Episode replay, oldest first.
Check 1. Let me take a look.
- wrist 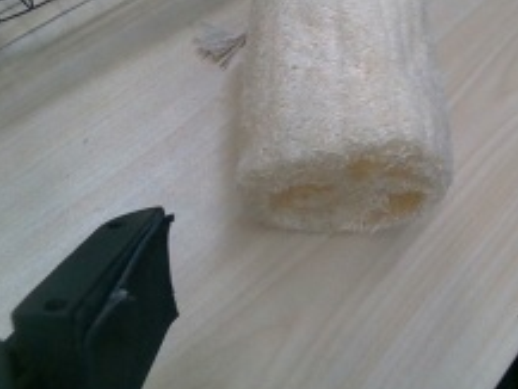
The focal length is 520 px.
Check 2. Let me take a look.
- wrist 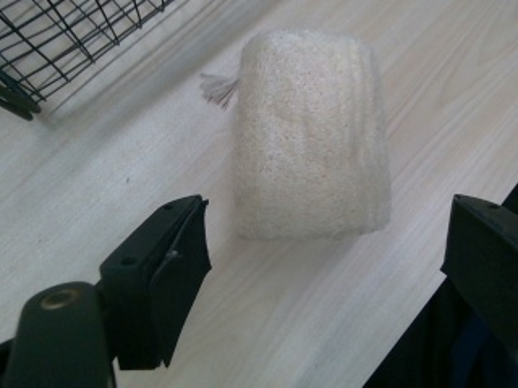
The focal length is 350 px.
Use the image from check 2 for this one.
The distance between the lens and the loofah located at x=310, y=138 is 123 millimetres.
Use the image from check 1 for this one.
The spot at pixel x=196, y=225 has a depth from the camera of 179 millimetres.
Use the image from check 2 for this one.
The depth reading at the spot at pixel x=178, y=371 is 173 millimetres.
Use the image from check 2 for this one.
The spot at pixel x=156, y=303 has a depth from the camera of 70 millimetres.
